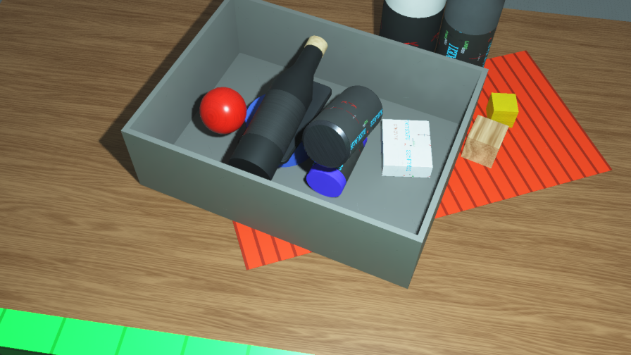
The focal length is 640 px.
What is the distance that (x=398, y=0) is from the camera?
87.7 cm

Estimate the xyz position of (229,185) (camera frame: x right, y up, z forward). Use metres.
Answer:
(-0.108, -0.010, 0.802)

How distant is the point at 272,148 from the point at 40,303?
1.146 ft

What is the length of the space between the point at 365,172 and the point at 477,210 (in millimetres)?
165

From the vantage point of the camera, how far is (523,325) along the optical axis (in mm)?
795

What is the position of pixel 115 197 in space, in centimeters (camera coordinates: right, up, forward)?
(-28.0, -2.8, 89.4)

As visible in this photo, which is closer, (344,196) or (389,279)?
(389,279)

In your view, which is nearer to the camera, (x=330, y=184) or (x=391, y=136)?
(x=330, y=184)

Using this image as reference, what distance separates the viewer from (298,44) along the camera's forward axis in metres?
0.987

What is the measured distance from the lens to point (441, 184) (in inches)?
30.26

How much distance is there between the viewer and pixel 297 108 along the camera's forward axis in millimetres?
848

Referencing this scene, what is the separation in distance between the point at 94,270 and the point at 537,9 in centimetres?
207.9

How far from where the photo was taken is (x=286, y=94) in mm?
845

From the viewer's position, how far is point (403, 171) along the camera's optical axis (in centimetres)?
90.7

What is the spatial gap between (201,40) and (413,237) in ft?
1.397

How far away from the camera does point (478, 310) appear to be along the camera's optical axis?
0.806 meters
